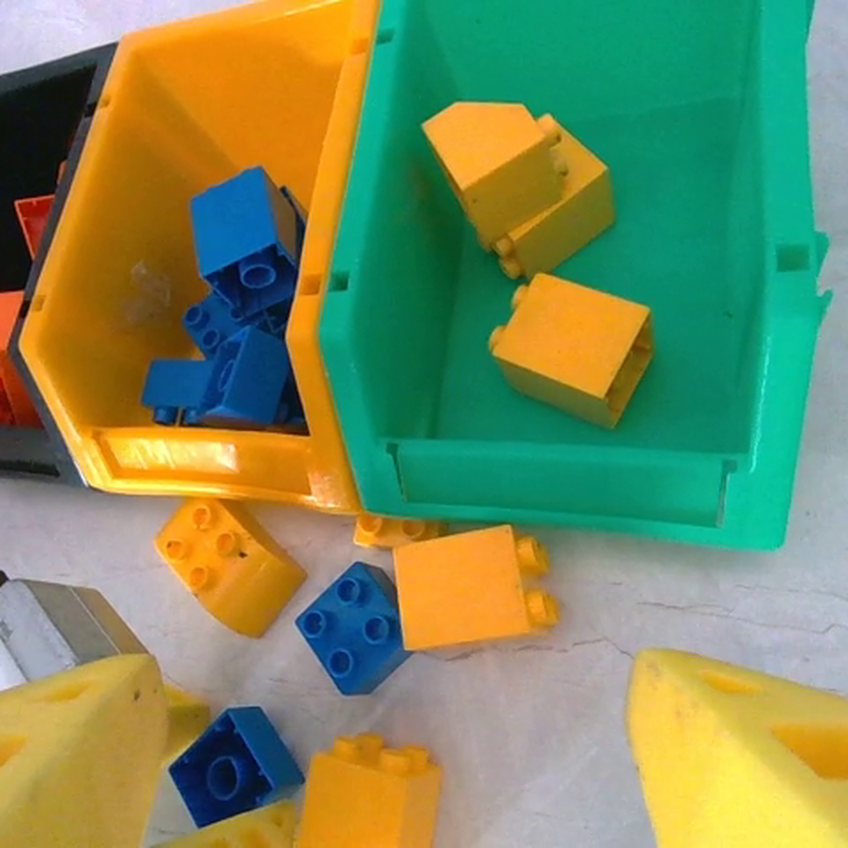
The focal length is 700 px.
sideways move needed to align with the green plastic bin at (682, 92)? (Unit: meters) Leave out the unit. Positive means right. +0.106
Compared with the jaws, is the yellow bin at (211, 96) on the left or the right? left
How much farther forward along the gripper's axis is the yellow lego at (573, 348) than the fingertips? (Unit: meters) Leave out the unit. 0.132
Approach-axis distance from fingertips to the green plastic bin at (682, 92), please. (Unit: meters) Leave out the unit. 0.209
You're looking through the wrist camera. How would you move to aim straight at the yellow lego at (573, 348)? (Unit: meters) Leave out the unit. Count right and up as positive. +0.056, +0.001
If the gripper were to line up with the blue lego at (352, 626), would it shift left or right? left
How far to go forward till I'm level with the blue lego at (352, 626)? (Unit: meters) Leave out the unit. 0.108
